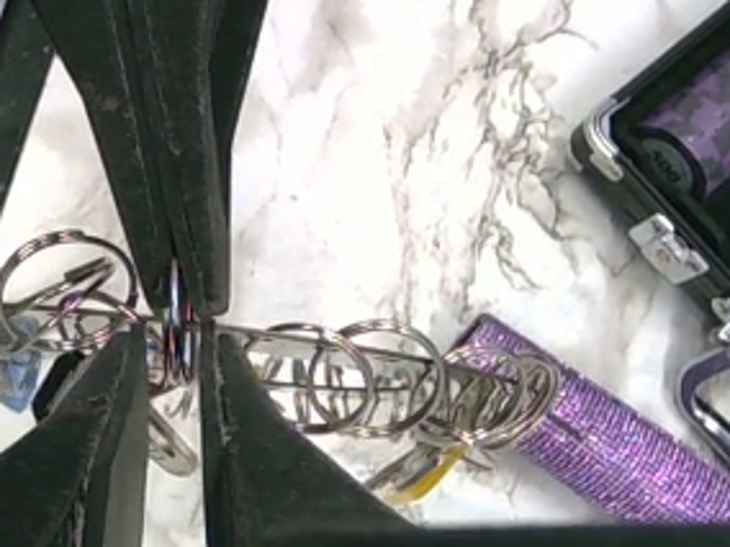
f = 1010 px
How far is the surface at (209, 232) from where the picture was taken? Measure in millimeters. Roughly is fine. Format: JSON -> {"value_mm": 143}
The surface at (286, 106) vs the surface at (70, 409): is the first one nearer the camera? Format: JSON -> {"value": false}
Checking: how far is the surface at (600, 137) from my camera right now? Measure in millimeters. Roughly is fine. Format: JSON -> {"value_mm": 409}
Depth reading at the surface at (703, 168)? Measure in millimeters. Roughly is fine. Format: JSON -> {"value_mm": 405}
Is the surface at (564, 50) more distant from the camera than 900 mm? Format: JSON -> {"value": false}
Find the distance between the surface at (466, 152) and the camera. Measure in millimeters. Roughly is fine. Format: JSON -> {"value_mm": 436}
